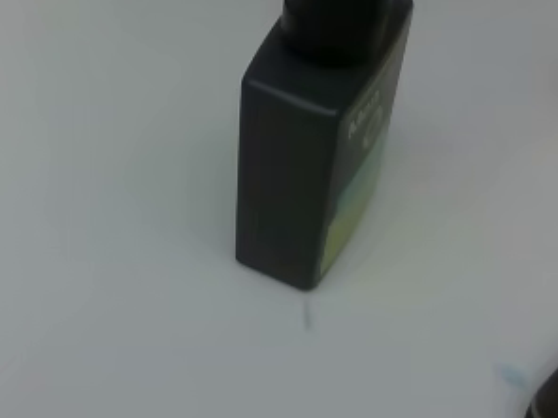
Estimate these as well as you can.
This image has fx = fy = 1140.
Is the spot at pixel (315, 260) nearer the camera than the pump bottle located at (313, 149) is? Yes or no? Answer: no
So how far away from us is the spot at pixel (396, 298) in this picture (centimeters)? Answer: ~43.2 cm
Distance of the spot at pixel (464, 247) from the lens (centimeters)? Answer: ~44.8 cm
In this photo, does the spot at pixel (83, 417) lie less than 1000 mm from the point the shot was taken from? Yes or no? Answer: yes
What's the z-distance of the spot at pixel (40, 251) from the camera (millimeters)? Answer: ~434 mm
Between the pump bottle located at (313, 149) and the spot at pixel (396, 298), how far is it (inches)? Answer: ~3.8 in
